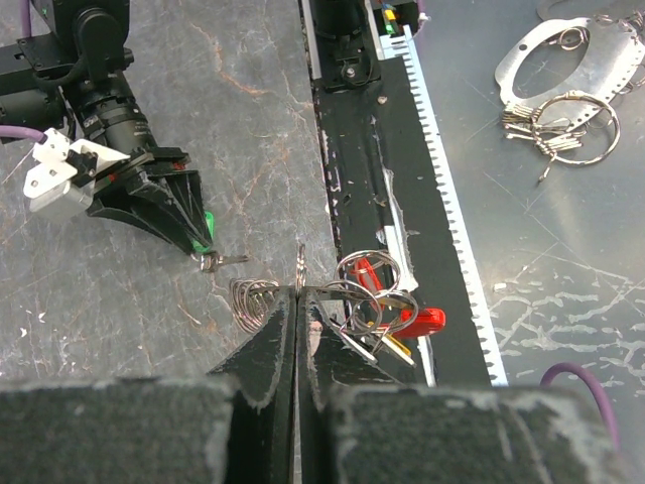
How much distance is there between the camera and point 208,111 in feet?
1.770

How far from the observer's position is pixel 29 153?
1.806 feet

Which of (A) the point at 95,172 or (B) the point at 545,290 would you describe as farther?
(B) the point at 545,290

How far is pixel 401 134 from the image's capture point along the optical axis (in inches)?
19.28

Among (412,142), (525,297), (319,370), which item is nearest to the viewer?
(319,370)

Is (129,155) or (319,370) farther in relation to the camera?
(129,155)

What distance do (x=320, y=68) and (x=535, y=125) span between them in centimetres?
25.4

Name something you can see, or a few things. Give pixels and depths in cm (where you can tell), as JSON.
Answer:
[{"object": "keyring", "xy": [252, 300]}, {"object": "red key", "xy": [421, 321], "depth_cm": 17.1}, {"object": "yellow key", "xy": [393, 345]}, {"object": "metal plate", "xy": [564, 121], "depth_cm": 46.5}]

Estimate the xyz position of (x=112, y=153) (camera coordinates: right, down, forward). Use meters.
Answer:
(-0.172, -0.072, 0.349)

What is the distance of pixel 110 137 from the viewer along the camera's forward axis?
1.218ft

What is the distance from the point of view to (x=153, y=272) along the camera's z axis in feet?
1.526

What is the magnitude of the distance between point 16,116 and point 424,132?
0.392m

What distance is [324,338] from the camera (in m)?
0.101

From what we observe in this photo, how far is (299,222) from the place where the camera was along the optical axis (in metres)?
0.468

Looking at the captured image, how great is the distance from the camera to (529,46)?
0.506m

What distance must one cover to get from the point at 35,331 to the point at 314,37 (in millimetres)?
480

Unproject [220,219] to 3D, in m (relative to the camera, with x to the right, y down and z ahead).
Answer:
(-0.114, -0.025, 0.480)

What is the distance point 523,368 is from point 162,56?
1.878 ft
